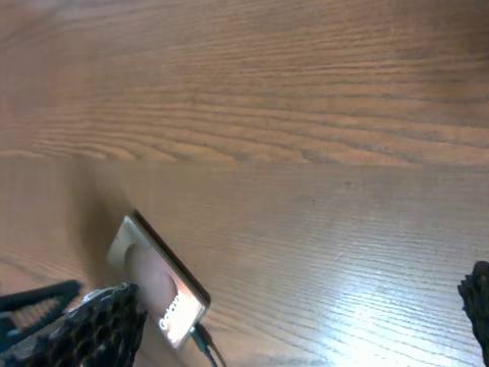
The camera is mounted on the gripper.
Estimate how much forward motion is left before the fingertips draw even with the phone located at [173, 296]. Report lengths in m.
roughly 0.219 m
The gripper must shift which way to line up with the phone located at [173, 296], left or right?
left
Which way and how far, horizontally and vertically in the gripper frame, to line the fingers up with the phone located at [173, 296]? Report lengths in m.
0.135 m to the left; 0.207 m down
